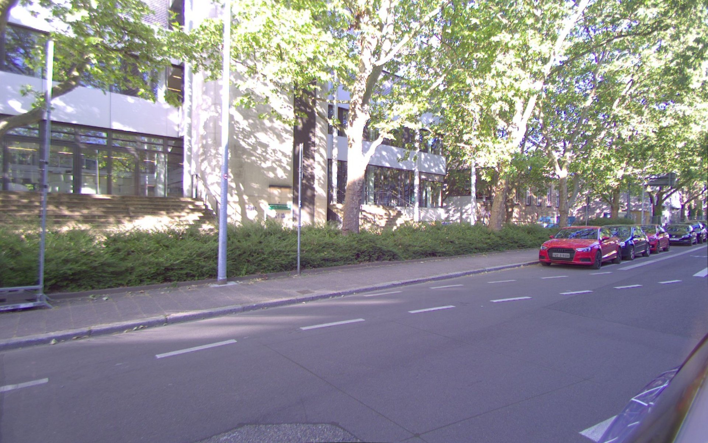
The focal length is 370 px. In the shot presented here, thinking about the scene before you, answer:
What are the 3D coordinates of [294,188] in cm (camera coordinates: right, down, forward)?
(-281, -139, 1861)

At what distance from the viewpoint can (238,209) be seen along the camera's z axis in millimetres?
16759

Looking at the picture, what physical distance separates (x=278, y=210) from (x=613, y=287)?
539 inches

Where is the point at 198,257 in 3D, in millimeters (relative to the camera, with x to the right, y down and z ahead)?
(-3323, 842, 8062)

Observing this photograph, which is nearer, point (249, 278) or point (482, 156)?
point (249, 278)

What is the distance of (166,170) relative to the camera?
20196 millimetres

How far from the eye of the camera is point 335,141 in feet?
70.3

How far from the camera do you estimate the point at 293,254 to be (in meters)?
9.38

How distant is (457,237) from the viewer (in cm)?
1454

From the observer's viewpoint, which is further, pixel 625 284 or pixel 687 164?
pixel 687 164

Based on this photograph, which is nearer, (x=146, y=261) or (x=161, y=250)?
(x=146, y=261)

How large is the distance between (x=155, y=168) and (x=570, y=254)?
1981 centimetres

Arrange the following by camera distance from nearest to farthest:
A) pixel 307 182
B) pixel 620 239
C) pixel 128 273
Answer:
1. pixel 128 273
2. pixel 620 239
3. pixel 307 182

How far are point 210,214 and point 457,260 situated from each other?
32.9ft

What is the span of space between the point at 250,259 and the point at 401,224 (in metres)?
7.44

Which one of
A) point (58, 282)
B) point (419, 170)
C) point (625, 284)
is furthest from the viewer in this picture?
point (419, 170)

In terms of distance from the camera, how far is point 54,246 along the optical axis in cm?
694

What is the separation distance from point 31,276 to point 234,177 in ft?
35.5

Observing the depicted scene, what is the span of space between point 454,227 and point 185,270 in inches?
440

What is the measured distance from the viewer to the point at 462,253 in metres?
14.2

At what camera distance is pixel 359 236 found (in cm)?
1126

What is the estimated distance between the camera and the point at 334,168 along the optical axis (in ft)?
70.5

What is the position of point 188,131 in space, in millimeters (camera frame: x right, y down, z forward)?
(-7130, -3662, 16226)
